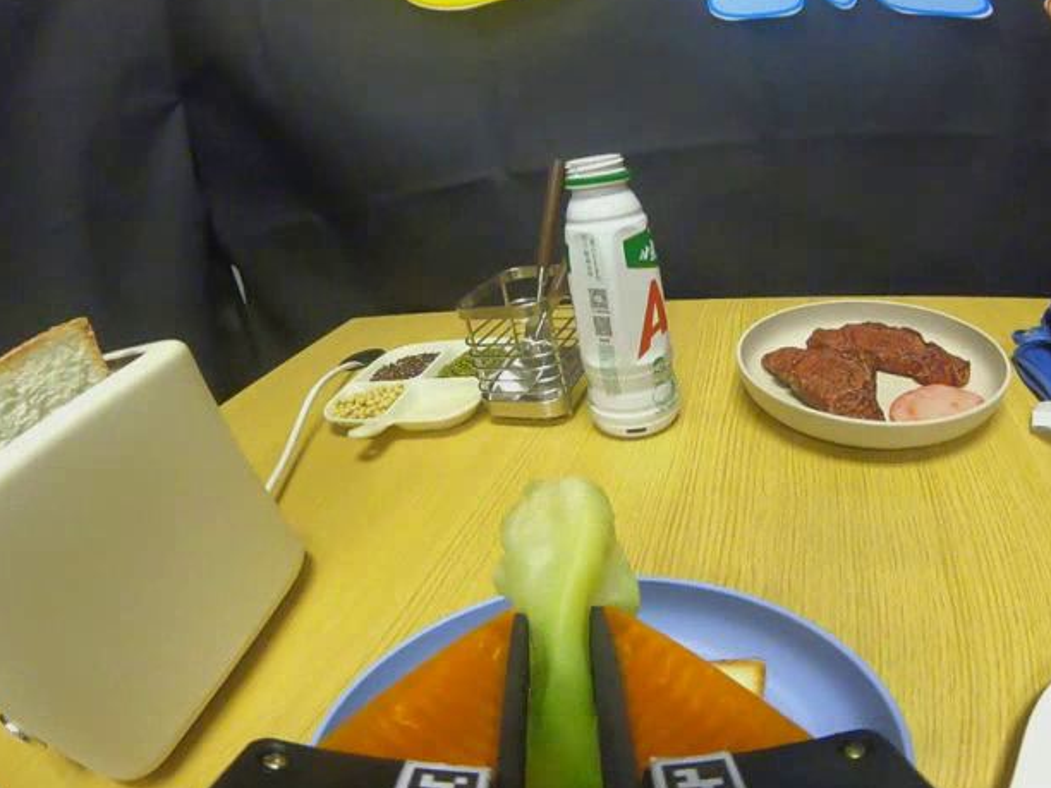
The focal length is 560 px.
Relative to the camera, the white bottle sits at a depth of 335mm.
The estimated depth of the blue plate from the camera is 154mm.
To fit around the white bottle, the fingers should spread 55mm.
